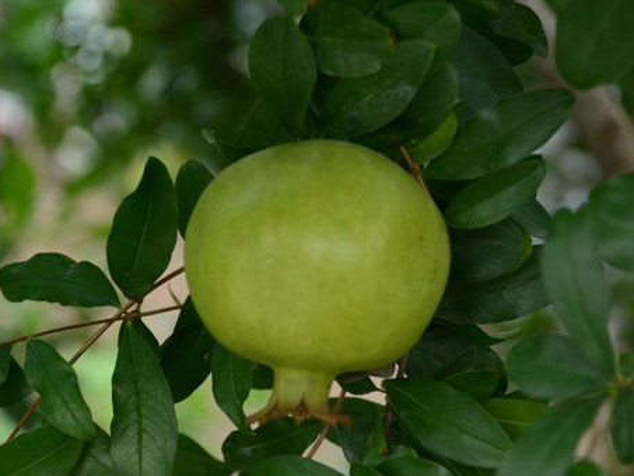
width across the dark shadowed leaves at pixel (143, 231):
2.2 cm
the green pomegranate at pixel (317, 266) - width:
8.2 cm
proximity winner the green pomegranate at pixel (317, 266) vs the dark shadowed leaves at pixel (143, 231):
The green pomegranate
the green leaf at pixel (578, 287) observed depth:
34.1 cm
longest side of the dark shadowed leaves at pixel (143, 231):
4.8 cm
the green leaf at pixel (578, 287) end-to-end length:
4.4 cm
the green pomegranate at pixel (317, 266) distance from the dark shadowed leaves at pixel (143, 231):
11.3 cm
